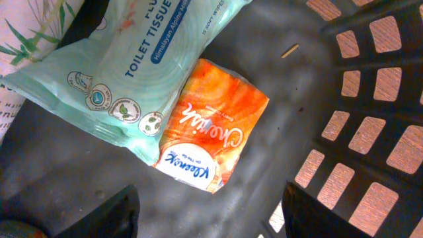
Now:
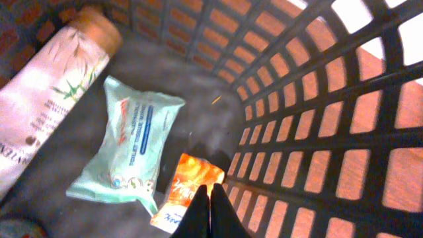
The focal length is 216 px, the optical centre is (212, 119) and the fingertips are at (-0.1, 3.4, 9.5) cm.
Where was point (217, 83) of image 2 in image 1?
[298, 19]
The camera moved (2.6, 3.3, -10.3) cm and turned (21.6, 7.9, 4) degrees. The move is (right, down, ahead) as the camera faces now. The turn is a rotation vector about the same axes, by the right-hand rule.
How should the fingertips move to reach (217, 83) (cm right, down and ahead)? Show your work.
Same point in image 1: (298, 19)
Lens distortion: small
With the camera's turn undone = (298, 19) rotated by (-21.6, -7.9, -4) degrees = (255, 105)
Shift in x = 255 - 217 = 38 px
Pixels from centre = 255 - 212 = 43 px
Depth = (focal length × move right - pixels from centre × move ahead) / shift = (216 × 2.6 - 43 × (-10.3)) / 38 = (561.6 - (-442.9)) / 38 = 1004.5 / 38 = 26.4 cm
Right of the camera = (x - centre x) × depth / focal length = (217 - 212) × 26.4 / 216 = 0.6 cm
Down from the camera = (y - centre y) × depth / focal length = (83 - 119) × 26.4 / 216 = -4.4 cm
Offset = (right, down, depth) - fingertips = (0.6, -4.4, 26.4) - (-0.1, 3.4, 9.5) = (0.7, -7.8, 16.9) cm
Between the fingers? no
